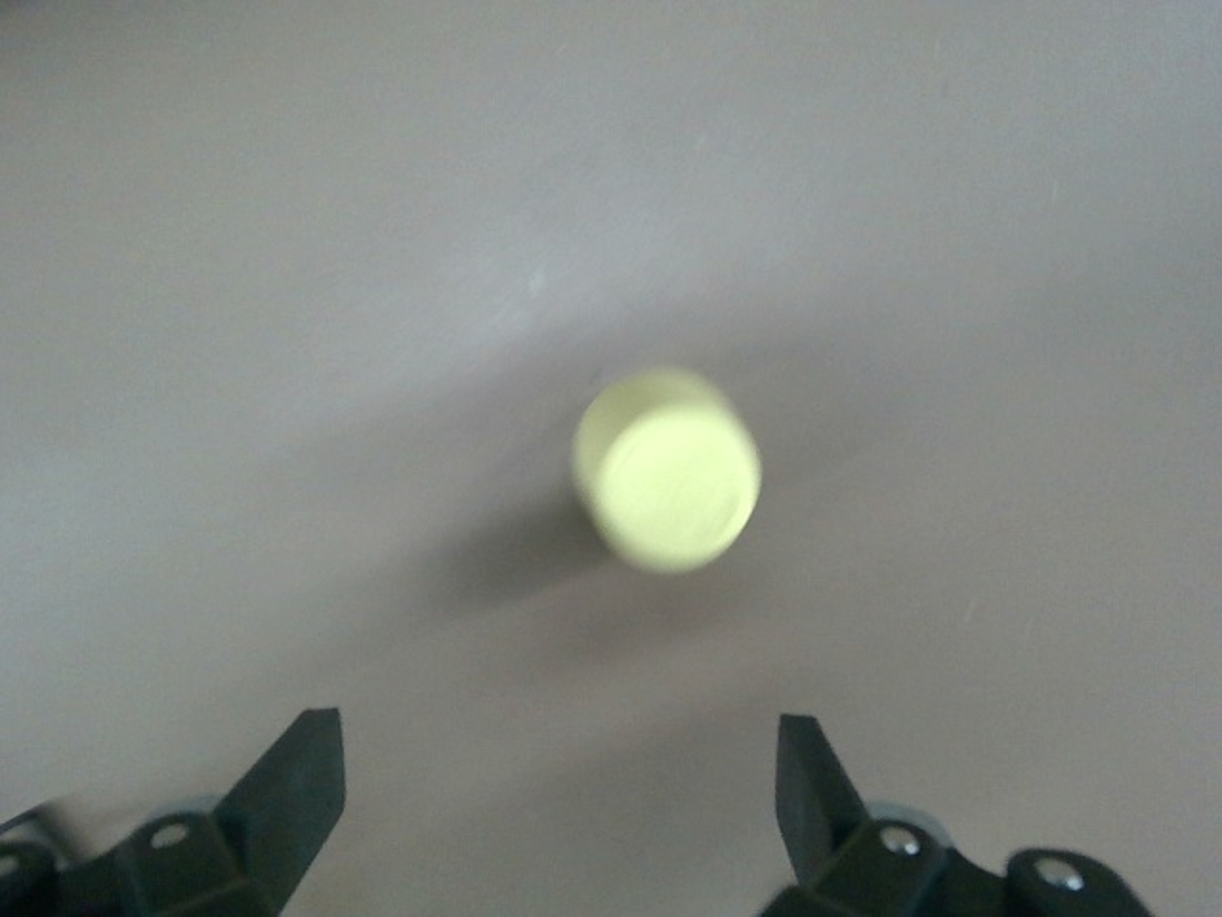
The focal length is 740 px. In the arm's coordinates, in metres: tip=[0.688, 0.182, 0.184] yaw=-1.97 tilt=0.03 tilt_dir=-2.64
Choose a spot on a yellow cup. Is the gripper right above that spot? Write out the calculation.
Yellow cup: pixel (663, 449)
Where the gripper would land: (580, 536)
Gap right in the picture: about 0.031 m
Gap up in the picture: about 0.051 m
Picture right, in the arm's axes = (cos(yaw), sin(yaw)) = (cos(-1.97), sin(-1.97)) = (-0.389, -0.921)
Picture up, in the arm's axes = (-sin(yaw), cos(yaw)) = (0.921, -0.389)
Move = gap right * picture right + gap up * picture up = 0.031 * (-0.389, -0.921) + 0.051 * (0.921, -0.389) = (0.035, -0.048) m
Target = tip + move = (0.688, 0.182) + (0.035, -0.048) = (0.723, 0.134) m
Length of the move = sqrt(0.035^2 + (-0.048)^2) = 0.059 m
Lined up (within 0.02 m)? 0.059 >= 0.02, so no
